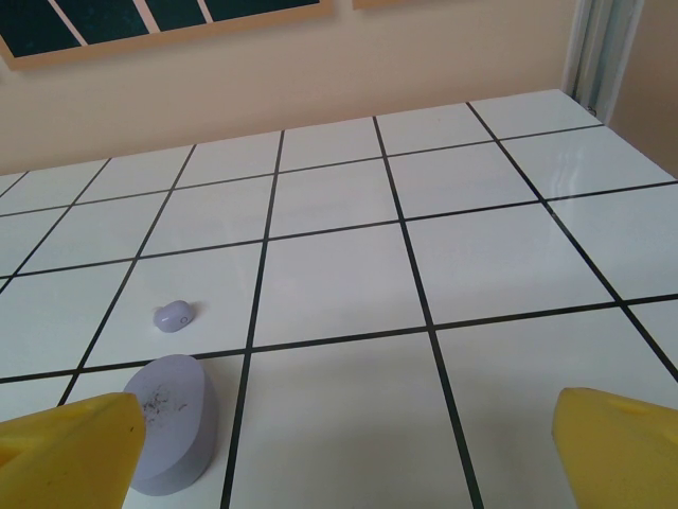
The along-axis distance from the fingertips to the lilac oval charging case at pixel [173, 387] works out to 2.8 in.
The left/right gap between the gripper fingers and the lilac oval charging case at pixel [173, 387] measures 3.0 in to the left.
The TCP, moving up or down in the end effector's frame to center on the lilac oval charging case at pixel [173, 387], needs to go 2.4 in down.
